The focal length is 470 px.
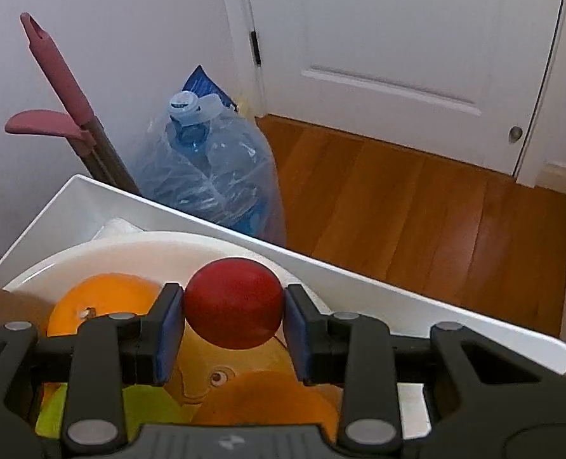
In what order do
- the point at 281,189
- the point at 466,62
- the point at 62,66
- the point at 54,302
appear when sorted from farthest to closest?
the point at 281,189 > the point at 466,62 > the point at 62,66 > the point at 54,302

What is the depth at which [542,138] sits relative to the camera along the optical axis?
1.074 m

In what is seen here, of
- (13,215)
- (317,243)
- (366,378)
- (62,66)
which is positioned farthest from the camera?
(317,243)

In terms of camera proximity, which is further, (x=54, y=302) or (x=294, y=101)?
(x=294, y=101)

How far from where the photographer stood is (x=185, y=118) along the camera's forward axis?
777 mm

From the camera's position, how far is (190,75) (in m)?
1.126

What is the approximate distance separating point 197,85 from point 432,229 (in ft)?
2.299

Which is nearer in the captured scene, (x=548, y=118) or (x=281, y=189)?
(x=548, y=118)

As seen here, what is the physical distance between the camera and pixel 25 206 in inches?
30.15

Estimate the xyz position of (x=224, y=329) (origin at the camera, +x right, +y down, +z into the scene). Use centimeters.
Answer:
(-1.6, 2.9, 13.2)

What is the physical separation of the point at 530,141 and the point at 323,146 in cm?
59.0

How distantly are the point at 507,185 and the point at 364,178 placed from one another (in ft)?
1.359

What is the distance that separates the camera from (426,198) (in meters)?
1.220

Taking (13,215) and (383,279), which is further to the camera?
(383,279)

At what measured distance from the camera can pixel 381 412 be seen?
6.6 centimetres

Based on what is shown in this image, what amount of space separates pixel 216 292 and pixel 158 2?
0.966 meters

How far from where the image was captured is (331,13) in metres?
1.066

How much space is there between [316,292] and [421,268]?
0.952m

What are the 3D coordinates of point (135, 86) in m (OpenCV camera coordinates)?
(-0.315, -0.307, 0.951)

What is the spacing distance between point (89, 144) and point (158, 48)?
0.652m

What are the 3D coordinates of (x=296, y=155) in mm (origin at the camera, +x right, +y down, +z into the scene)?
(39, -214, 1354)

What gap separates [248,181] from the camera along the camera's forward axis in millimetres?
820

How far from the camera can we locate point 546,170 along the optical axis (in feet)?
3.765
